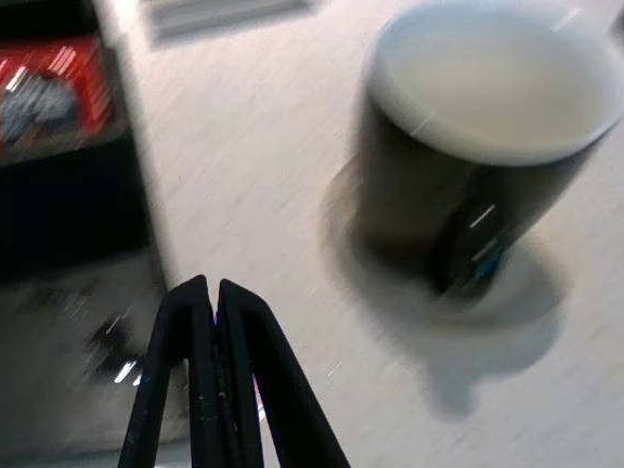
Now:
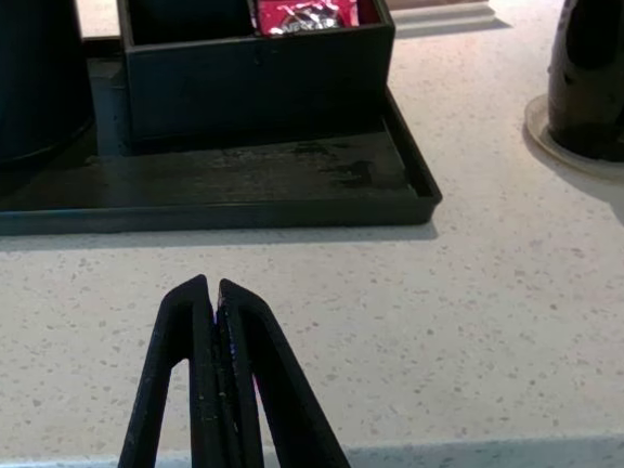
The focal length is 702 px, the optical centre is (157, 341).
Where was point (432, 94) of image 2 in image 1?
[211, 162]
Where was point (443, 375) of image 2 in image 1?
out of view
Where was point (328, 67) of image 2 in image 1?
[55, 185]
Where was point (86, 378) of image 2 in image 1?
out of view
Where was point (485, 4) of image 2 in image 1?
out of view
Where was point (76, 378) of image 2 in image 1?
out of view
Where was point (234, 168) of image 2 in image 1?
out of view
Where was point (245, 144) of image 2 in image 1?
out of view
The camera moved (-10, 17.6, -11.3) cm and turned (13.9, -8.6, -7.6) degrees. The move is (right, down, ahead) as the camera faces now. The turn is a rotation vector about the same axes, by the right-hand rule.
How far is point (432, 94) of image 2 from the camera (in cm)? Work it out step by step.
Same point in image 1: (211, 162)
Lens distortion: small
Without the rotation = (211, 162) rotated by (-13.9, 8.6, 7.6) degrees = (328, 349)
Shift in y = 349 - 94 = 255 px
Pixels from centre = 349 - 341 = 8 px
Depth = (focal length * move down - pixels from centre * move ahead) / shift = (702 * 17.6 - 8 * (-11.3)) / 255 = (12355.2 - (-90.4)) / 255 = 12445.6 / 255 = 48.8 cm
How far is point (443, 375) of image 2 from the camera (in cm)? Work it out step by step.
Same point in image 1: out of view, so can't triangulate
Estimated depth: about 30.3 cm
